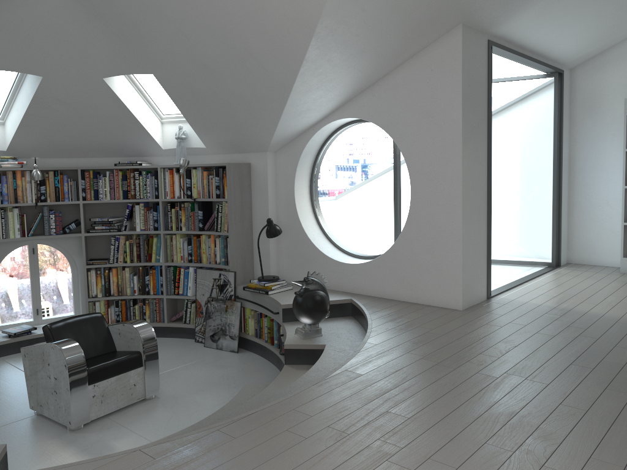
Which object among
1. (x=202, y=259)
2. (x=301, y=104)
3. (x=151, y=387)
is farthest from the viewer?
(x=202, y=259)

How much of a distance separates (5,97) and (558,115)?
16791 mm

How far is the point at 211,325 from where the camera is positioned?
608 centimetres

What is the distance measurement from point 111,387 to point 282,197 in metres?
2.68

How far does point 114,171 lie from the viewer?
250 inches

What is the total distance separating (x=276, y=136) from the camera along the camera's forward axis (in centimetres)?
565

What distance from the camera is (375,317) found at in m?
4.57

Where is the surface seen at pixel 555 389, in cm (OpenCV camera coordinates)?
(134, 95, 301)

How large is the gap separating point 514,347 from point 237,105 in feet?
10.8

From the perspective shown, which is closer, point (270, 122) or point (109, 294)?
point (270, 122)

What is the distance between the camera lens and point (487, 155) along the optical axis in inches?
198

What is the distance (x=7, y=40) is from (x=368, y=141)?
31.8 m

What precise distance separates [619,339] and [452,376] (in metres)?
1.49

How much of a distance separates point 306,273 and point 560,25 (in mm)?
3581

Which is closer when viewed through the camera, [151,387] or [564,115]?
[151,387]

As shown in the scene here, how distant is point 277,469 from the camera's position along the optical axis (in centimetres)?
225

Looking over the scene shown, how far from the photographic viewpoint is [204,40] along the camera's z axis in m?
4.48

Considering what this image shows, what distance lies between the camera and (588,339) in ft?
12.6

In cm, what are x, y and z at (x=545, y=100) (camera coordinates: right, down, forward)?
(1145, -582, 2675)

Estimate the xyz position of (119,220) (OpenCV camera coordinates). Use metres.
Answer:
(-2.39, 0.02, 6.68)

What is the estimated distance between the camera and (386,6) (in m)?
3.89

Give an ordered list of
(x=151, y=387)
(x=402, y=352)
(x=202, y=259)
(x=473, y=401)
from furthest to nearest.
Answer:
(x=202, y=259) → (x=151, y=387) → (x=402, y=352) → (x=473, y=401)

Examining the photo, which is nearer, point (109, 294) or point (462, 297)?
point (462, 297)
